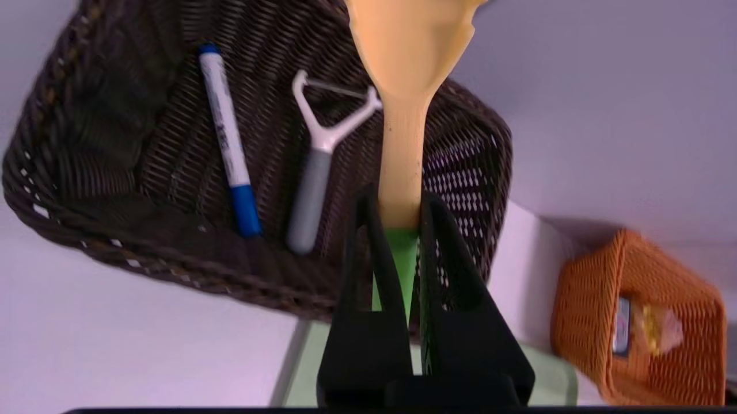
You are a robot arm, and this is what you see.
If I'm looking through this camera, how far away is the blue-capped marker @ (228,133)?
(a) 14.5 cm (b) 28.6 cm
(b) 28.6 cm

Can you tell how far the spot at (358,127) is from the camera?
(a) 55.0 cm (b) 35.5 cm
(b) 35.5 cm

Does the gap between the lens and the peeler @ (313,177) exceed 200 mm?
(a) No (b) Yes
(b) Yes

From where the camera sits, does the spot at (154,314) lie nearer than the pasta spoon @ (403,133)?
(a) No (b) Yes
(a) No

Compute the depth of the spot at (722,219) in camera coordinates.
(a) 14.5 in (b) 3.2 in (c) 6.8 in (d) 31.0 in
(a) 14.5 in

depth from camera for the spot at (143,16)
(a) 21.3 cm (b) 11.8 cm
(a) 21.3 cm

